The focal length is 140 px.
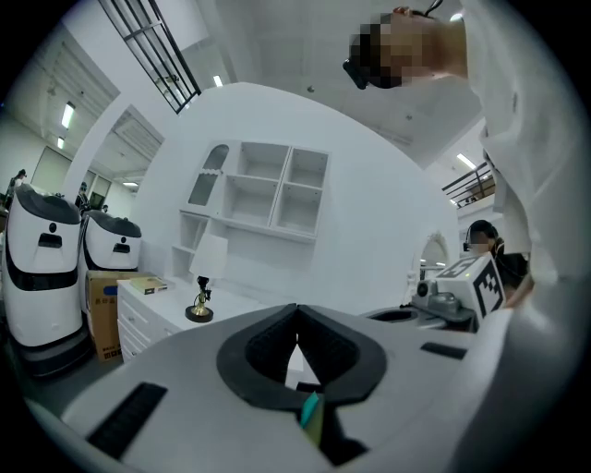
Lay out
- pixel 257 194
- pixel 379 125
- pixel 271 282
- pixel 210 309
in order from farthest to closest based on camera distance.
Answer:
1. pixel 379 125
2. pixel 257 194
3. pixel 271 282
4. pixel 210 309

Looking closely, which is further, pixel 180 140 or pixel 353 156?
pixel 180 140

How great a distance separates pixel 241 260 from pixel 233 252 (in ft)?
0.32

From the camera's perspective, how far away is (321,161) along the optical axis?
999mm

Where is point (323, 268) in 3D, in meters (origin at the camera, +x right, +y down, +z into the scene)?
(0.213, 0.244, 1.020)

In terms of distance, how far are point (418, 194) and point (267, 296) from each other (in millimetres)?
1751

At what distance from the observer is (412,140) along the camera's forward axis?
3.52 m

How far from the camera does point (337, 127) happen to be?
4.186 ft

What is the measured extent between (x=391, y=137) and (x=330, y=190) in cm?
500.9

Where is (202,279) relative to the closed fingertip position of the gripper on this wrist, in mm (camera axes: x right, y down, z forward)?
(-421, 141, 431)

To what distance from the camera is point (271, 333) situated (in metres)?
0.07

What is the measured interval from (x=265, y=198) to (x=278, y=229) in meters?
0.43

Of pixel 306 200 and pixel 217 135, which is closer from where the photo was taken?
pixel 306 200

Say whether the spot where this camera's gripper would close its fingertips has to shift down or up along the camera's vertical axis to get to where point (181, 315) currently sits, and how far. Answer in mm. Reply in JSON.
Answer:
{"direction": "down", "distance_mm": 297}

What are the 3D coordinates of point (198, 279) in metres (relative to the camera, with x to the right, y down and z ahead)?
(-0.439, 0.197, 0.541)

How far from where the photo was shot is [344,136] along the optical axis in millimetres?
1252

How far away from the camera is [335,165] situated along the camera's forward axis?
1175mm

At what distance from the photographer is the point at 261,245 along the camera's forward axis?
1057 mm

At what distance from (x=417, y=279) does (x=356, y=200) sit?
2.892ft

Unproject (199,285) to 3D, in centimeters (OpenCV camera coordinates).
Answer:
(-42.8, 22.5, 53.6)

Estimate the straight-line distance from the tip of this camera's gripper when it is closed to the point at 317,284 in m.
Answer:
0.95

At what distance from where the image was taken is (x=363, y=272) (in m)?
1.01

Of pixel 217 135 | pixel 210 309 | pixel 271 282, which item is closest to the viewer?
pixel 210 309

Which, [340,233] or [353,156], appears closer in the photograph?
[340,233]

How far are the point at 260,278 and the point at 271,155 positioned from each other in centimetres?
100.1

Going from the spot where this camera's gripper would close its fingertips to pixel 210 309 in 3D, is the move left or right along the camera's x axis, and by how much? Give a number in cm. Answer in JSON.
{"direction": "left", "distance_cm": 42.8}

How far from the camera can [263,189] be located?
103.0 centimetres
